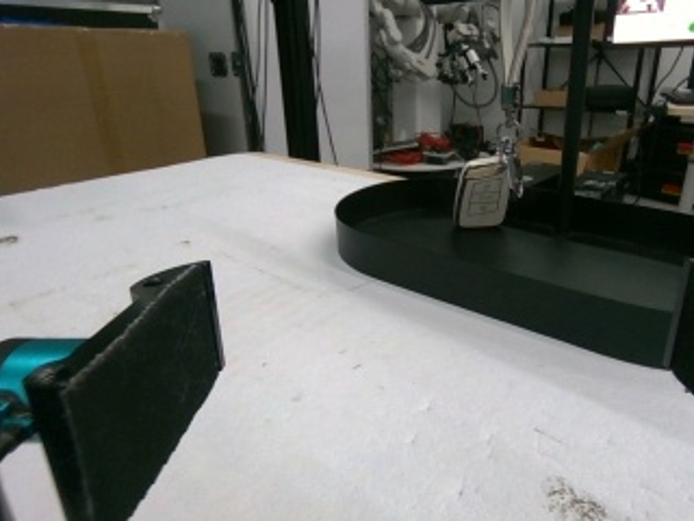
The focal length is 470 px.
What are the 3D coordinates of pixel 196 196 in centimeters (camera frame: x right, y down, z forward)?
(-15.9, -6.8, 51.9)

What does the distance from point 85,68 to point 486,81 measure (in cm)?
248.5

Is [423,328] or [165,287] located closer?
[165,287]

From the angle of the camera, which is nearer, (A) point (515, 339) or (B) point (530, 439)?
(B) point (530, 439)

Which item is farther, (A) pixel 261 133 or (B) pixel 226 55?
(B) pixel 226 55

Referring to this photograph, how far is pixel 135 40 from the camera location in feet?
5.826

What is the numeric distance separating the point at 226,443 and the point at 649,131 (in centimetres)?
253.3

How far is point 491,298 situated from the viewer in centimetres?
25.0

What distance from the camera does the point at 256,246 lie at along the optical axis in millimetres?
372

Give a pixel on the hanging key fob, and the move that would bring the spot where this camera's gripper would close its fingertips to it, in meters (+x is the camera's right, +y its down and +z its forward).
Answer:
[480,192], offset (0.084, -0.059, 0.247)

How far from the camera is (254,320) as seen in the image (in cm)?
26.8

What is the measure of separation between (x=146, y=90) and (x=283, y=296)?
184.0cm

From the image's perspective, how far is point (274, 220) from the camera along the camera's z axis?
0.427m

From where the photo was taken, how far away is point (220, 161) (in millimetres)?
692

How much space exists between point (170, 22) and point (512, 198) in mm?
2399

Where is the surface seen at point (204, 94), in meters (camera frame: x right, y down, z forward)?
(-0.681, -0.804, 2.351)

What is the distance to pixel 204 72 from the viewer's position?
229.3cm

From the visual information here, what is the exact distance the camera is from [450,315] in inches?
10.23
